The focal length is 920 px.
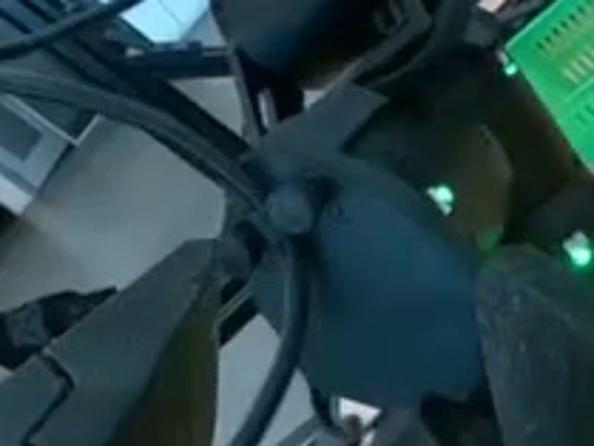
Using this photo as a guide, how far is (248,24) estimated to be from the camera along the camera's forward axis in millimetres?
303

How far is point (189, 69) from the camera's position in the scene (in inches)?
28.17

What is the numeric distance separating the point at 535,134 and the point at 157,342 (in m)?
0.24

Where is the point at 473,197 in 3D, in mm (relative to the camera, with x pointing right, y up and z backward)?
(48, 8, -254)

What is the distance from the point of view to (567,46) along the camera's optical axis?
1.967 ft

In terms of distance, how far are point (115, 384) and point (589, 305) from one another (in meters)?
0.04

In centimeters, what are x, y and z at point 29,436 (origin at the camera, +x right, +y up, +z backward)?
(-1.8, -1.4, -6.3)

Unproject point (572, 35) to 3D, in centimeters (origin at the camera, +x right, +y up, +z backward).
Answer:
(17.8, 12.2, -59.4)

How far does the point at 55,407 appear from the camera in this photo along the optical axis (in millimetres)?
67

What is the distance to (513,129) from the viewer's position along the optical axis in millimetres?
291

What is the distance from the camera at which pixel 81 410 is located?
0.217ft

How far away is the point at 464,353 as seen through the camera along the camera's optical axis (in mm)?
239

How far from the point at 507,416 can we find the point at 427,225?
0.13 metres

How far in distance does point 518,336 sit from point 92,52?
65.6 centimetres

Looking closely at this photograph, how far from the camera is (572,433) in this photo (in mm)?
85

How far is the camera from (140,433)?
0.222 ft

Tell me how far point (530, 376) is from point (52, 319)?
77.4 cm
